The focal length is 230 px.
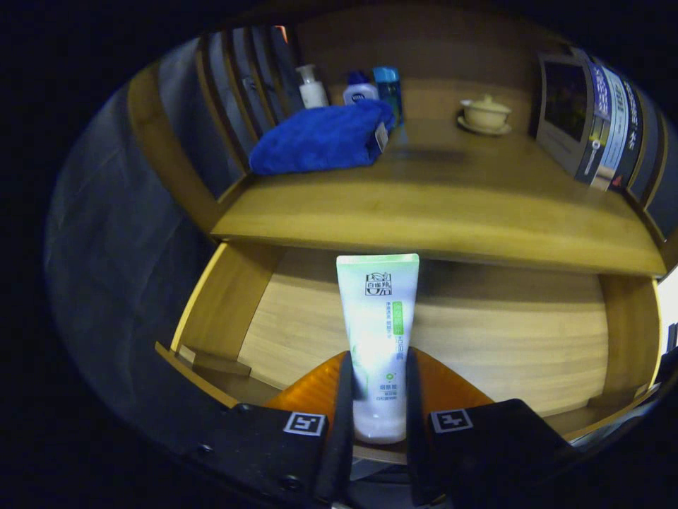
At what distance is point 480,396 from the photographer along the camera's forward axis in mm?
64

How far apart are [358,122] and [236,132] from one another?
0.190 m

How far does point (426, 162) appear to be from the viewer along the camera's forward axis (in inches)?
10.64

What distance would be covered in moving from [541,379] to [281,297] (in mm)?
385

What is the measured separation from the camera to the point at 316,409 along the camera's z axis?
0.072 meters

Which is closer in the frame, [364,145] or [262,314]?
[364,145]

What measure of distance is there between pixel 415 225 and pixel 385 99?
0.340 metres

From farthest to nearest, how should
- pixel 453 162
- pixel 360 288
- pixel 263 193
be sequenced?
pixel 263 193
pixel 453 162
pixel 360 288

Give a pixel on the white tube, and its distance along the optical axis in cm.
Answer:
(378, 332), 11.6 cm

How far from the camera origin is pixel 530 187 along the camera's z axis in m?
0.193

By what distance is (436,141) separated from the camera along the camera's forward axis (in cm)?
31.5

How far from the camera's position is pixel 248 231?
10.27 inches

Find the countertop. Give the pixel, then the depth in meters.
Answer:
(429, 205), 0.213 meters

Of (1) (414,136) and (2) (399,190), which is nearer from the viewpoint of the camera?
(2) (399,190)

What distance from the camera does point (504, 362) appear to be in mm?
192

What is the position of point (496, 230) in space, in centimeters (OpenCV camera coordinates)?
(13.8, -2.6, 17.0)

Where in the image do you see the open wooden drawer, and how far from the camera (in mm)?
(486,339), 219 mm

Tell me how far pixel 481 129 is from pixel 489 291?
1.076 feet

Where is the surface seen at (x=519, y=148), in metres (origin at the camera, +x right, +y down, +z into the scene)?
(0.289, -0.215, 0.260)

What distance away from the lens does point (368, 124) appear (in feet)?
0.864
